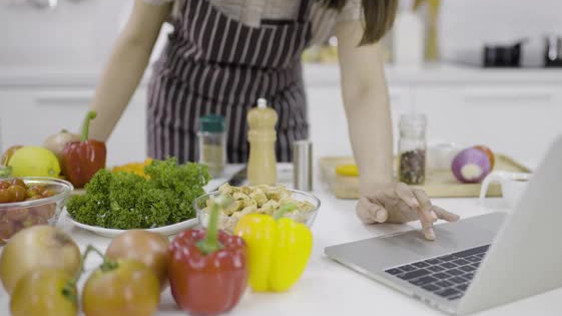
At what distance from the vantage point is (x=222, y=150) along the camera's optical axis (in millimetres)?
1456

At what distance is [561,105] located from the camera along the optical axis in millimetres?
2717

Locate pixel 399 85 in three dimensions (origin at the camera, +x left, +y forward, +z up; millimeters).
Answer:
(-466, 2675, 284)

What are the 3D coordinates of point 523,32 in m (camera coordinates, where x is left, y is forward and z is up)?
(-1.13, 3.16, 0.58)

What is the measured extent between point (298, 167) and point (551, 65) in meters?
1.89

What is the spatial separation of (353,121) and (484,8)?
79.0 inches

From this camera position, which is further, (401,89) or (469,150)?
(401,89)

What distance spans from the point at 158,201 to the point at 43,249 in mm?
279

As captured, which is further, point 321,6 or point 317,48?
point 317,48

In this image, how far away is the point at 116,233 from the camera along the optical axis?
0.98m

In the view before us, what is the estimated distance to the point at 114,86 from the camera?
1.54m

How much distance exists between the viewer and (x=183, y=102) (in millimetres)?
1799

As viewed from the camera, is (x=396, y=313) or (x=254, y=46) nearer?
(x=396, y=313)

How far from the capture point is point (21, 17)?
3080 millimetres

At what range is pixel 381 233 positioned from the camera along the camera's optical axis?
1054 mm

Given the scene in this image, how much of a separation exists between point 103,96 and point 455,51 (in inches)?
81.6

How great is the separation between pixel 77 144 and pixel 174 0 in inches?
18.0

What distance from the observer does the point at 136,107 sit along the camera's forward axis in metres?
2.64

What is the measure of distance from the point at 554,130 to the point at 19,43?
92.8 inches

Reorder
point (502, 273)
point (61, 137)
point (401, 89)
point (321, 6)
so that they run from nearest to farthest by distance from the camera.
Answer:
point (502, 273)
point (61, 137)
point (321, 6)
point (401, 89)

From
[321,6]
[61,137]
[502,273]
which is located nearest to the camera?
[502,273]

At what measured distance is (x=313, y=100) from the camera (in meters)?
2.65

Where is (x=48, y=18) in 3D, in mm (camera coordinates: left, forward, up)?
(1057, 3102, 633)
